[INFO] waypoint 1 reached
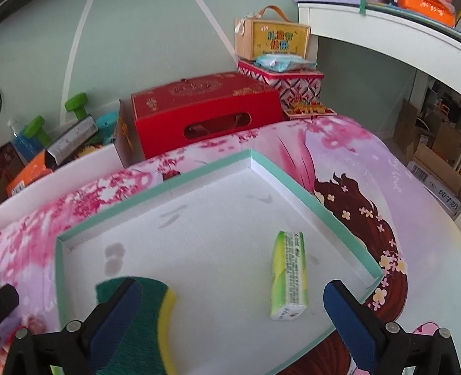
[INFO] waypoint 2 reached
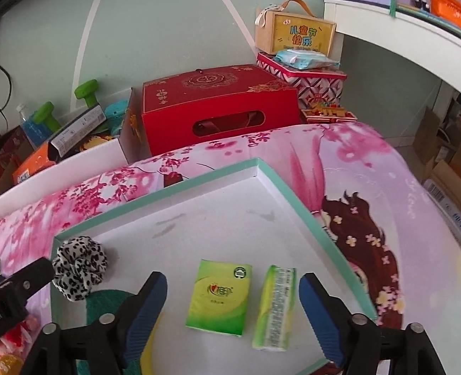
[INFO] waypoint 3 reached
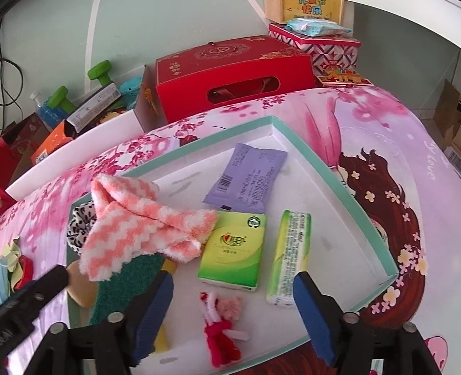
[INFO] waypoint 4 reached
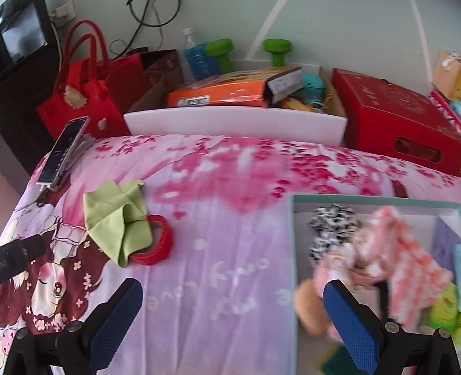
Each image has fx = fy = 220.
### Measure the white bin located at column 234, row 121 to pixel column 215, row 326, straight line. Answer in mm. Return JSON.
{"estimate_mm": 300}

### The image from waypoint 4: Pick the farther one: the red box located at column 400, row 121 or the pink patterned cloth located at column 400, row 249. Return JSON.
{"estimate": "red box"}

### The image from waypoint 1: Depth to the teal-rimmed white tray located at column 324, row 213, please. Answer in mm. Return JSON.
{"estimate_mm": 215}

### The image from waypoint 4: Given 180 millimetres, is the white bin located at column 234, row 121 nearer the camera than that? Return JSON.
{"estimate": false}

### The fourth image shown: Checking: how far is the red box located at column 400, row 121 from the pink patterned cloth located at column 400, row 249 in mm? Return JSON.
{"estimate_mm": 327}

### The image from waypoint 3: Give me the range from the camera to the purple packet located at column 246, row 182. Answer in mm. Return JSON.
{"estimate_mm": 216}

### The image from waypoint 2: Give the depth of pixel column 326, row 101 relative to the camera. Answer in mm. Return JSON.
{"estimate_mm": 535}

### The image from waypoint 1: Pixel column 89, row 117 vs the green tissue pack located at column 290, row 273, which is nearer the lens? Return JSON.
{"estimate": "green tissue pack located at column 290, row 273"}

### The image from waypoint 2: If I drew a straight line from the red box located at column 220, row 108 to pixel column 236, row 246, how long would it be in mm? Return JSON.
{"estimate_mm": 291}

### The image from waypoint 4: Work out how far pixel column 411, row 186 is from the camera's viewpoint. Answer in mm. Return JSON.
{"estimate_mm": 250}

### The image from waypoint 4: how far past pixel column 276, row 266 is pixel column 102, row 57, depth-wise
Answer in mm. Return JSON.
{"estimate_mm": 163}

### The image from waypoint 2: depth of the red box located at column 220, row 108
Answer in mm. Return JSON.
{"estimate_mm": 412}

